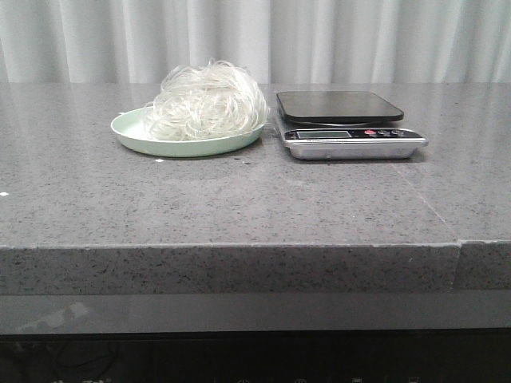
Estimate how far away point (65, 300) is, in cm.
29.5
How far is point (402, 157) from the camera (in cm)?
39.8
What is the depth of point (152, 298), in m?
0.296
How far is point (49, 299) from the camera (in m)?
0.294
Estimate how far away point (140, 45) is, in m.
0.819
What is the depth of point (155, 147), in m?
0.396
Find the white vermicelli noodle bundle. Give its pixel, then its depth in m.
(215, 99), 0.413 m
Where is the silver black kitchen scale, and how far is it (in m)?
(313, 125), 0.444 m
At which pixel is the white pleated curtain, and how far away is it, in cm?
(42, 41), 86.1 cm
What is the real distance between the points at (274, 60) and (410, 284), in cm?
72.2
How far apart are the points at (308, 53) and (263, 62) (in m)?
0.117
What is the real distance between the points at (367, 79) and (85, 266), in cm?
78.6
